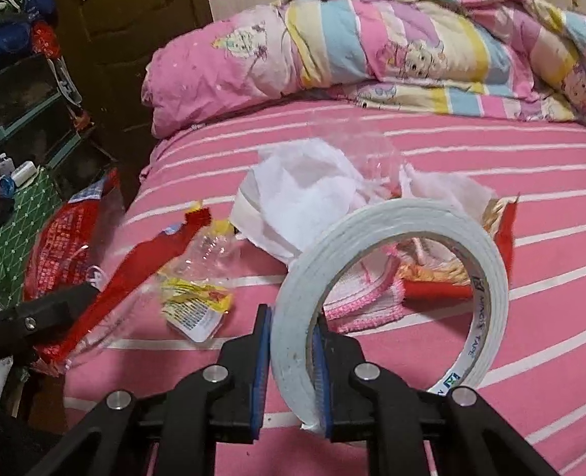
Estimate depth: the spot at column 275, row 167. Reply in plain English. The estimated depth of the spot at column 275, row 167 from the camera is 10.5 inches.
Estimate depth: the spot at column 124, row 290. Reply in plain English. The estimated depth of the spot at column 124, row 290 from the camera is 4.7 inches.
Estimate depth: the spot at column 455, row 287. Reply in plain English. The estimated depth of the spot at column 455, row 287 from the camera is 8.0 inches.
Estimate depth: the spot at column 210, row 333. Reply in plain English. The estimated depth of the spot at column 210, row 333 from the camera is 9.7 inches.
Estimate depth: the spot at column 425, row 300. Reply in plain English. The estimated depth of the spot at column 425, row 300 from the camera is 9.7 inches.
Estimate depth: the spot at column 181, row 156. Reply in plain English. The estimated depth of the spot at column 181, row 156 from the camera is 19.9 inches.
